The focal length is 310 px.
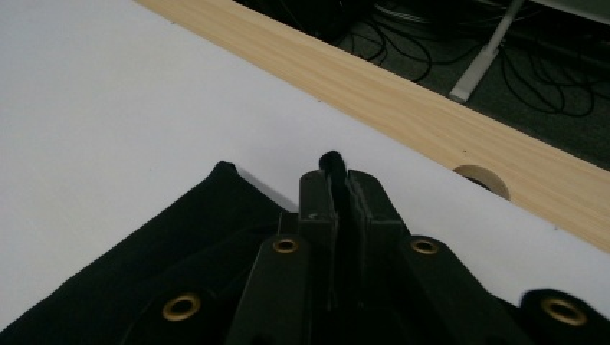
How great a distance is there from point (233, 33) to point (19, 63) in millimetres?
216

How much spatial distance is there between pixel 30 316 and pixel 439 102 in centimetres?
34.7

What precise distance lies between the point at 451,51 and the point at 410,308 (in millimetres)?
1580

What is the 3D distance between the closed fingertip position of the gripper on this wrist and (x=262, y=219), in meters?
0.105

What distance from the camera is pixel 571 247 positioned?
203mm

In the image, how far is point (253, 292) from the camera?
0.057m

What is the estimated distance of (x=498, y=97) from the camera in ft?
4.067

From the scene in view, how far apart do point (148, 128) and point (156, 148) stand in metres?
0.024

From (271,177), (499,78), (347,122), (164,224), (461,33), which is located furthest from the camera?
(461,33)

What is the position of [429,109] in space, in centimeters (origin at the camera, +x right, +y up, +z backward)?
(12.0, 6.0, -30.1)

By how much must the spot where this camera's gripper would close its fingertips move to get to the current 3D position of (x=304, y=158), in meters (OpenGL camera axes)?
(-0.009, 0.017, -0.131)

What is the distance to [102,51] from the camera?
1.044ft

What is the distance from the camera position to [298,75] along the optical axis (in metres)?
0.329

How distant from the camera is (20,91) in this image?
287 mm

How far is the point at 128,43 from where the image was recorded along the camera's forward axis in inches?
12.79

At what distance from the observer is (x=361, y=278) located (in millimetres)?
83

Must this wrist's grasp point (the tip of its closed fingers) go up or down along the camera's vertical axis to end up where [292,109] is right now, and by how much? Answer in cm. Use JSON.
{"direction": "up", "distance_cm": 6.1}

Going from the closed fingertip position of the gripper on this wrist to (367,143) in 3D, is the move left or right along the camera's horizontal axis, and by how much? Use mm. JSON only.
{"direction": "right", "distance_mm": 42}

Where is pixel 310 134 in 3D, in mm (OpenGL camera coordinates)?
(4, 31, -256)

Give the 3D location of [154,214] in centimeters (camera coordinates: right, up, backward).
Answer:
(-10.4, -3.0, -21.6)

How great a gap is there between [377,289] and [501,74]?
153.5cm

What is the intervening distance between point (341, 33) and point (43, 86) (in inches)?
53.12

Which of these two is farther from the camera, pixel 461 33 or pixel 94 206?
pixel 461 33

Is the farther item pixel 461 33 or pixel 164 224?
pixel 461 33

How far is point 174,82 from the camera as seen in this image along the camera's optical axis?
0.955ft

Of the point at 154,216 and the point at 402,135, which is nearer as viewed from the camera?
the point at 154,216

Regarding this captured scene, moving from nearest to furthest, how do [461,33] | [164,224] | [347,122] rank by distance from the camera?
[164,224]
[347,122]
[461,33]
